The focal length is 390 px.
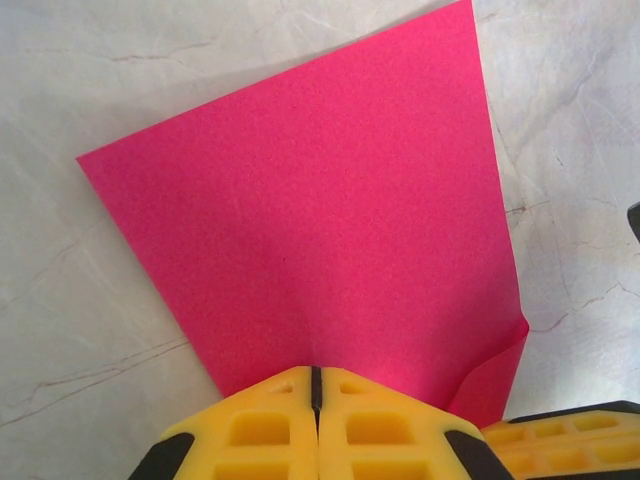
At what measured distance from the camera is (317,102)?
0.271 ft

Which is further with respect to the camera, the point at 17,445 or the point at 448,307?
the point at 448,307

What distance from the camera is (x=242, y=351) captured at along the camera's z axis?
0.084 m

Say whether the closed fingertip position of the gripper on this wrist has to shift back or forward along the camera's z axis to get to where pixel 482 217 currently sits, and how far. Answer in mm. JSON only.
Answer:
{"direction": "forward", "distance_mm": 23}

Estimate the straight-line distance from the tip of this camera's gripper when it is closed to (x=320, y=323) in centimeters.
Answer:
1.6

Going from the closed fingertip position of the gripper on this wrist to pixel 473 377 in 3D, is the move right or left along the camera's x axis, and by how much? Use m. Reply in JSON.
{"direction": "right", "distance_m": 0.051}

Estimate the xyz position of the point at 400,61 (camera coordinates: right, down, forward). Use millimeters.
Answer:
(20, -42, 91)

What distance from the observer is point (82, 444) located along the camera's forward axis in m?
0.072

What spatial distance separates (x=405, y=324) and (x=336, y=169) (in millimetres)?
48

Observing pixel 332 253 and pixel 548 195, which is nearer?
pixel 332 253

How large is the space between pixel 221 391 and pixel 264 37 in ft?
0.239

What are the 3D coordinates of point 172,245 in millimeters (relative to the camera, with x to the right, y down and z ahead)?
(-26, 1, 73)

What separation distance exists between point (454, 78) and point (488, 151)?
0.080ft

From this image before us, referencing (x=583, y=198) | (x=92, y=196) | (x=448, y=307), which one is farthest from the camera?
(x=583, y=198)

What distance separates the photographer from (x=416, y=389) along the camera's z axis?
0.114 m

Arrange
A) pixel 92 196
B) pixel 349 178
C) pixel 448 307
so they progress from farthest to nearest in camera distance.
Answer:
pixel 448 307
pixel 349 178
pixel 92 196

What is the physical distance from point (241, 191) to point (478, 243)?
76 mm

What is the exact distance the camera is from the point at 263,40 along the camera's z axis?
0.076m

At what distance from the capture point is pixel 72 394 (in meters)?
0.070

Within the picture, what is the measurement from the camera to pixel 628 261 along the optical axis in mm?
170

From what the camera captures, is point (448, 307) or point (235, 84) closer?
point (235, 84)

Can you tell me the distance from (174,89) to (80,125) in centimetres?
1.7

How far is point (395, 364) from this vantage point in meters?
0.108

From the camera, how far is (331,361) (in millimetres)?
97

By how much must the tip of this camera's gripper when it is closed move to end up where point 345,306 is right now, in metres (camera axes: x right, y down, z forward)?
(0.007, -0.019, 0.003)

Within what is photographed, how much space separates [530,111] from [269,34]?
0.285 ft

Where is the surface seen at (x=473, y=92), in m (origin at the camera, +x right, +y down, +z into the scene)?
(0.043, -0.040, 0.105)
